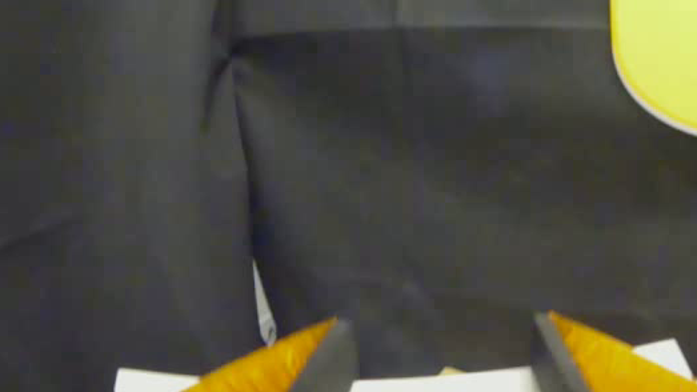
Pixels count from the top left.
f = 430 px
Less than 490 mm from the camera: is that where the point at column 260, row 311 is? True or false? false
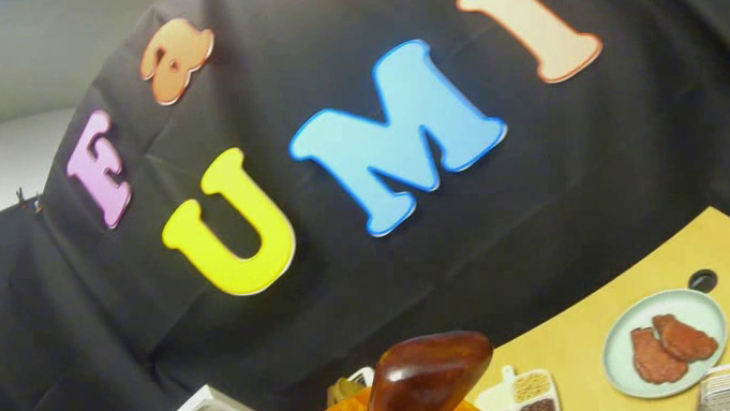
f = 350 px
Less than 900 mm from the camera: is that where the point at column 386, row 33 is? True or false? true
